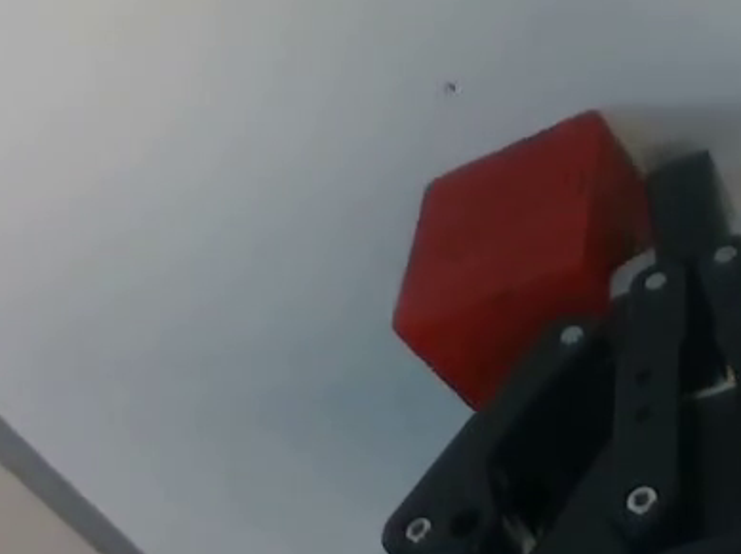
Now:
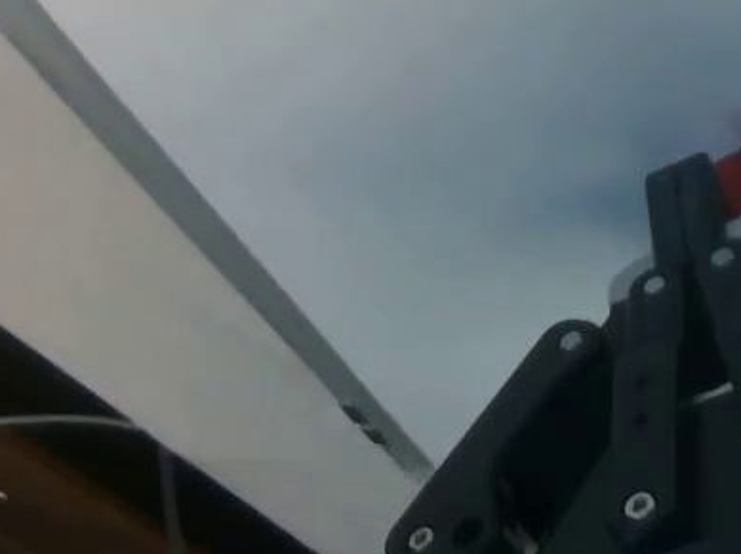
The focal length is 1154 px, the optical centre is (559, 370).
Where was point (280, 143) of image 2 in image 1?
[143, 452]
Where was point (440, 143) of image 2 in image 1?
[265, 441]
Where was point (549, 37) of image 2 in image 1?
[324, 359]
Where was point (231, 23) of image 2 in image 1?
[92, 368]
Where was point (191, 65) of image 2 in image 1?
[66, 400]
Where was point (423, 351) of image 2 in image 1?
out of view
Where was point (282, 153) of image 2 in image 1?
[145, 459]
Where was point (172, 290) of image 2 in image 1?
out of view
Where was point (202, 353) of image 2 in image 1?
out of view
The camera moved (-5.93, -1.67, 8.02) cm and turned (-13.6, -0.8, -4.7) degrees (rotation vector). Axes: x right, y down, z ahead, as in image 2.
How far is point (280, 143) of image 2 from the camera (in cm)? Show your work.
In image 1: (143, 452)
Lens distortion: small
Corrected for the turn = (143, 452) rotated by (13.6, 0.8, 4.7) degrees = (161, 142)
Shift in x = 161 - 280 = -119 px
Pixels from centre = 161 - 559 = -398 px
Depth = (focal length * move right - pixels from centre * move ahead) / shift = (1154 * (-5.93) - (-398) * 8.02) / (-119) = (-6843.22 - (-3191.96)) / (-119) = -3651.26 / (-119) = 30.7 cm
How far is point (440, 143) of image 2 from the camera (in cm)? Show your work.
In image 1: (265, 441)
Lens distortion: small
Corrected for the turn = (265, 441) rotated by (13.6, 0.8, 4.7) degrees = (284, 141)
Shift in x = 284 - 440 = -156 px
Pixels from centre = 284 - 559 = -275 px
Depth = (focal length * move right - pixels from centre * move ahead) / shift = (1154 * (-5.93) - (-275) * 8.02) / (-156) = (-6843.22 - (-2205.5)) / (-156) = -4637.72 / (-156) = 29.7 cm
